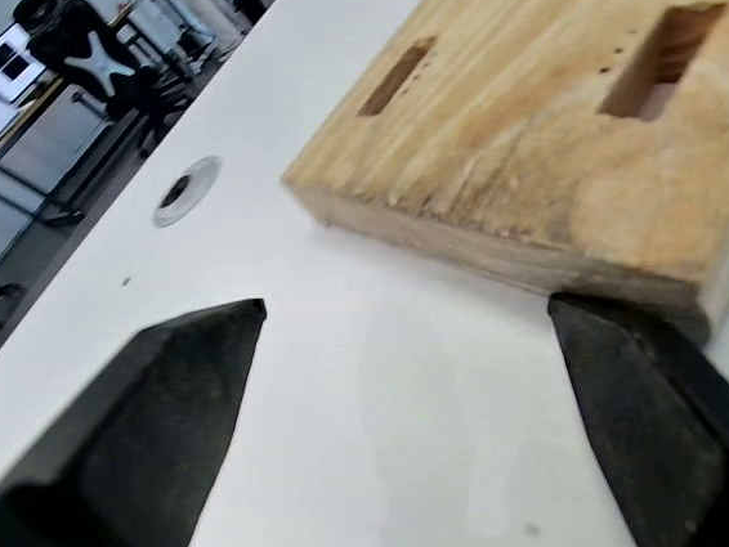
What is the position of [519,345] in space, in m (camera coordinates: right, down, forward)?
(0.043, 0.020, 0.104)

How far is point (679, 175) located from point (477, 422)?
0.238 feet

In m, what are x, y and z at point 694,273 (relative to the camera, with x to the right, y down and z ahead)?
(0.056, 0.000, 0.063)

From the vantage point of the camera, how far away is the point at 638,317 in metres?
0.064

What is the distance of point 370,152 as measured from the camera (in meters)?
0.146

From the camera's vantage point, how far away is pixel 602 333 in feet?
0.216

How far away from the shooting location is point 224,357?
0.082 m

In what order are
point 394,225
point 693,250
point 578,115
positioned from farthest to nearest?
point 394,225 > point 578,115 > point 693,250

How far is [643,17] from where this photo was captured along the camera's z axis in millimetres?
98

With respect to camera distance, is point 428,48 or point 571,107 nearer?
point 571,107

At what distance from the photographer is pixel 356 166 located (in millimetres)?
147

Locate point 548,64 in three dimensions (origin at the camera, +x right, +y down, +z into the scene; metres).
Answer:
(0.052, -0.059, 0.109)

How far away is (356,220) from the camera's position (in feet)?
0.523

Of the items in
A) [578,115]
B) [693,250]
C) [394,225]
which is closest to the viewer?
[693,250]

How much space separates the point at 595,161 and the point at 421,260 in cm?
6.8

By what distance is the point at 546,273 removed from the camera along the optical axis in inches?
3.50

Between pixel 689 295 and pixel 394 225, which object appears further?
pixel 394 225

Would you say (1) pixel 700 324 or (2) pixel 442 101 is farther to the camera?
(2) pixel 442 101

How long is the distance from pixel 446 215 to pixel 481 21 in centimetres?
10.0

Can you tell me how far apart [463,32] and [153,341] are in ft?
0.515

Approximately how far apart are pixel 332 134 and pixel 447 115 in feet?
0.207

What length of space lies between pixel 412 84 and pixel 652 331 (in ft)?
0.429

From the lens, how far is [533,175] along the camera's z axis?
90 millimetres
